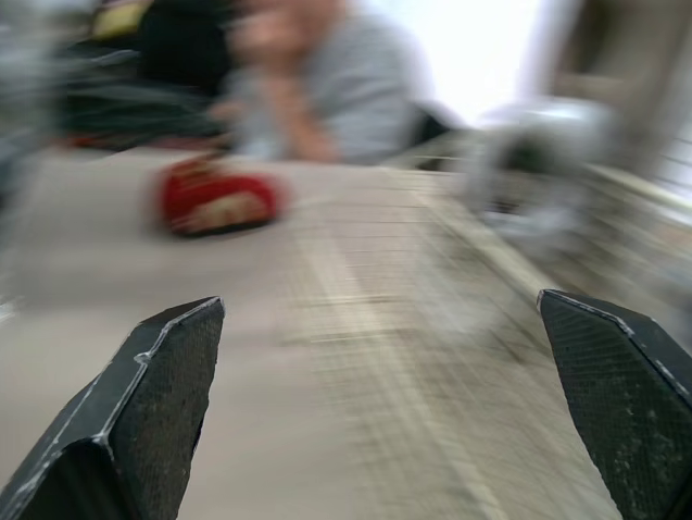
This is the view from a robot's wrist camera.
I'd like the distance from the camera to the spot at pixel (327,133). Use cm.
Approximately 84.1 cm
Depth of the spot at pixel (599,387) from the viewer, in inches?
Approximately 3.0 in
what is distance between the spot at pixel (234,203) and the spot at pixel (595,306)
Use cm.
Approximately 37.1 cm
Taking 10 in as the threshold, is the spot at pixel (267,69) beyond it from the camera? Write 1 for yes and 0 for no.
1
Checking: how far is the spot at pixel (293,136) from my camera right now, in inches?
Approximately 33.6 in
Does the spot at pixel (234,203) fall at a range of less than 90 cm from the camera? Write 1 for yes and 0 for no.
1
